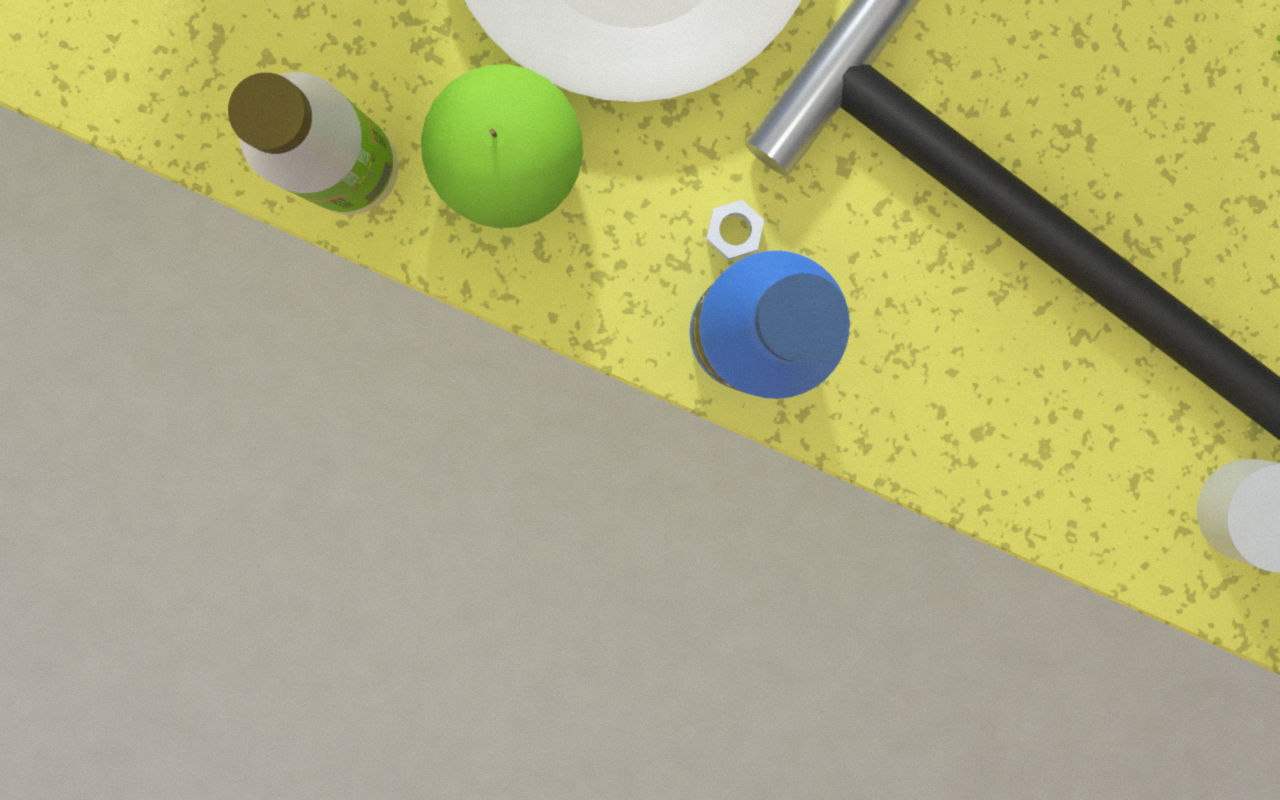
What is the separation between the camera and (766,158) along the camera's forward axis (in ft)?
2.184

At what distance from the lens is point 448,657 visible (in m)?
1.328

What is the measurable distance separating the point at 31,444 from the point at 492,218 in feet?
2.875

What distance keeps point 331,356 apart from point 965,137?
2.606 ft

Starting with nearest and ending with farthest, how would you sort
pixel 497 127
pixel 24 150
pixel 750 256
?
pixel 750 256
pixel 497 127
pixel 24 150

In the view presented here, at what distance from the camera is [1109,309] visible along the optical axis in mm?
669

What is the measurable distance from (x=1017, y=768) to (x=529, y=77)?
0.969 meters

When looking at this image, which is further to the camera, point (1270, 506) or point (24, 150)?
point (24, 150)

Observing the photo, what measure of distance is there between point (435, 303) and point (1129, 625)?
75.0 cm

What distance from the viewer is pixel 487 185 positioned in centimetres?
61.7

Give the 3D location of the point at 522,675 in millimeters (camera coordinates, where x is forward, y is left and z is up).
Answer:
(1328, 116, -271)

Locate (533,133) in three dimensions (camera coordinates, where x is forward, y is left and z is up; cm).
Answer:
(61.4, 4.8, 12.1)

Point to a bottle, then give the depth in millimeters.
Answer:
(771, 325), 453 millimeters

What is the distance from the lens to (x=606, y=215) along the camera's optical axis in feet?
2.239

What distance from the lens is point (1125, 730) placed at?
1330mm

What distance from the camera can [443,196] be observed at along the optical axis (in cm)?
63.5

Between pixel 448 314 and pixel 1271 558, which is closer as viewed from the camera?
pixel 1271 558

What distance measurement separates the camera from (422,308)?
131.7 centimetres
